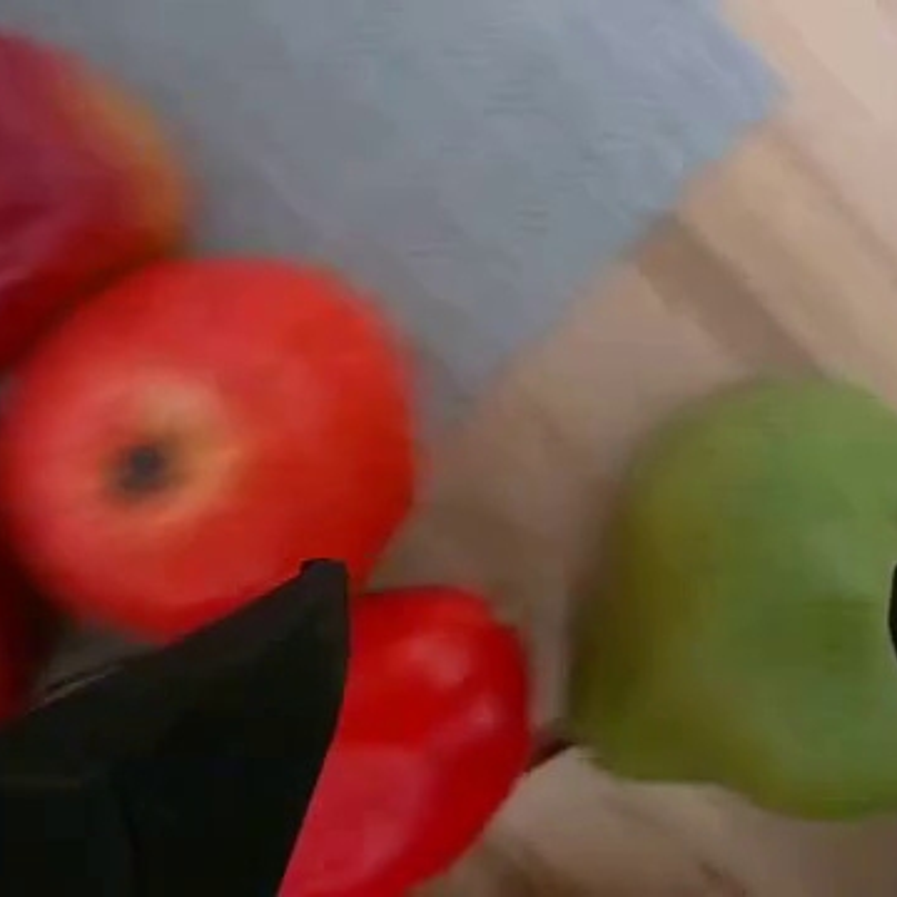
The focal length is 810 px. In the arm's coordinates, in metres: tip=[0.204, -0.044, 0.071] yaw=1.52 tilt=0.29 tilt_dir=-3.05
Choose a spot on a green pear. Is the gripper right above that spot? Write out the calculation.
Green pear: pixel (776, 599)
Going straight down, the gripper lands at: (623, 508)
Gap right in the picture ≈ 0.022 m
Gap up in the picture ≈ -0.006 m
Picture right, in the arm's axes = (cos(yaw), sin(yaw)) = (cos(1.52), sin(1.52)) = (0.051, 0.999)
Picture up, in the arm's axes = (-sin(yaw), cos(yaw)) = (-0.999, 0.051)
Move = gap right × picture right + gap up × picture up = 0.022 × (0.051, 0.999) + (-0.006) × (-0.999, 0.051) = (0.007, 0.022) m
Target = tip + move = (0.204, -0.044) + (0.007, 0.022) = (0.211, -0.022) m
Distance to move = √(0.007² + 0.022²) = 0.023 m
Lined up (within 0.02 m)? 0.023 ≥ 0.02, so no
